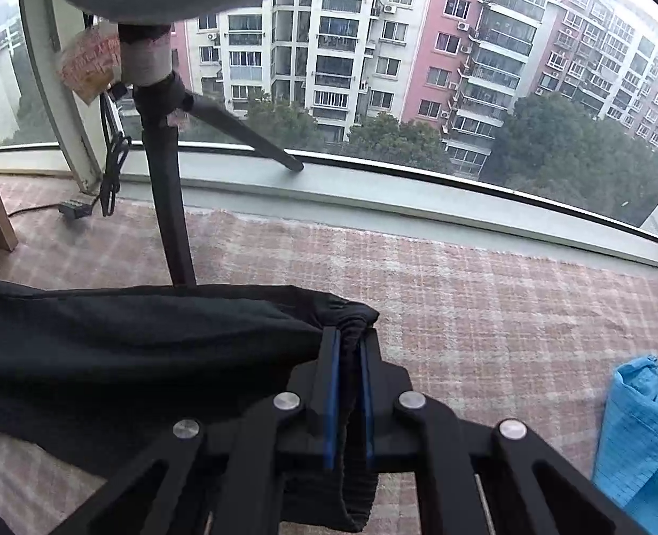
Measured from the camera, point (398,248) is 304 mm away.
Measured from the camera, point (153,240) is 290 mm away.
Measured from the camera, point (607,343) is 248 mm away.
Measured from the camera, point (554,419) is 209 mm away.
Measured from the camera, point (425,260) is 298 mm away.
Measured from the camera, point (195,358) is 125 mm away.
